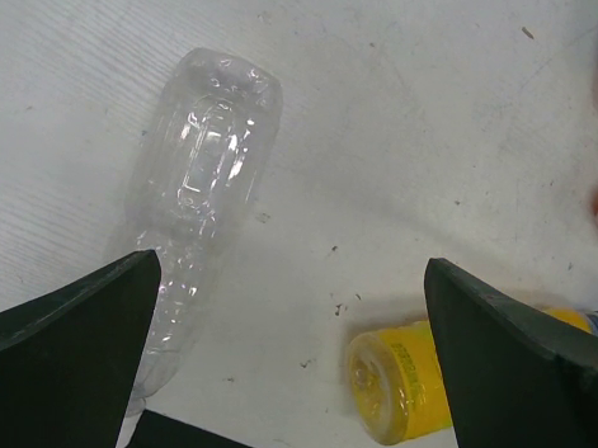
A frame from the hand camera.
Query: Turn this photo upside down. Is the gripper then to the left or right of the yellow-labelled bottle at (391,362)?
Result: Right.
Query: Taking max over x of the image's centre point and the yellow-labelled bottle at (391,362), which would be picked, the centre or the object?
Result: The object.
